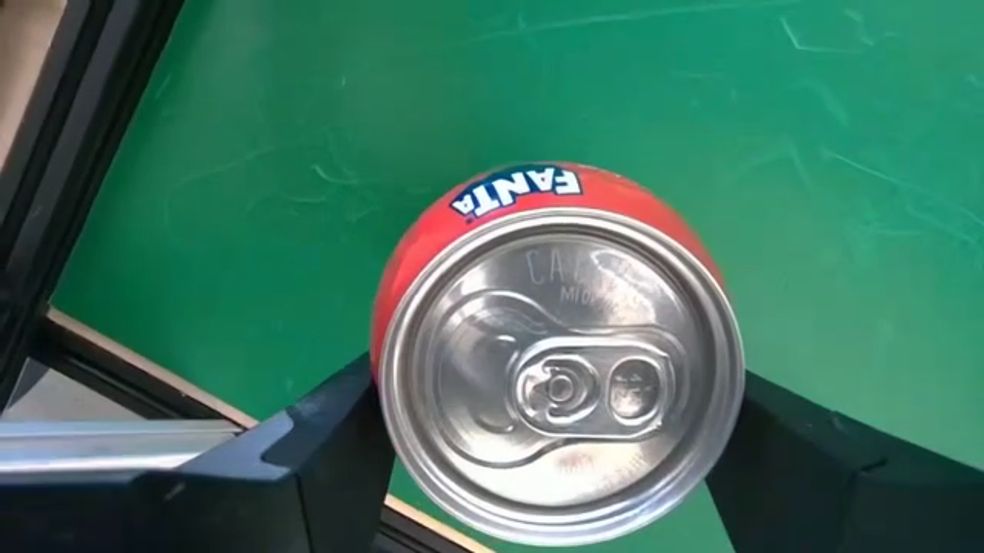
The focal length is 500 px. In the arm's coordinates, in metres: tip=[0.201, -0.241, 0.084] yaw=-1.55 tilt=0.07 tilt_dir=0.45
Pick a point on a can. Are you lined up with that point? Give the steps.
Can: pixel (558, 360)
Going straight down, the gripper lands at: (542, 368)
Error right in the picture ≈ 0.000 m
Error up in the picture ≈ 0.016 m
Picture right, in the arm's axes = (cos(yaw), sin(yaw)) = (cos(-1.55), sin(-1.55)) = (0.021, -1.000)
Picture up, in the arm's axes = (-sin(yaw), cos(yaw)) = (1.000, 0.021)
Move = error right * picture right + error up * picture up = 0.000 * (0.021, -1.000) + 0.016 * (1.000, 0.021) = (0.016, 0.000) m
Goal = tip + move = (0.201, -0.241) + (0.016, 0.000) = (0.217, -0.241) m
Length of the move = sqrt(0.016^2 + 0.000^2) = 0.016 m
Lined up (within 0.02 m)? 0.016 < 0.02, so yes
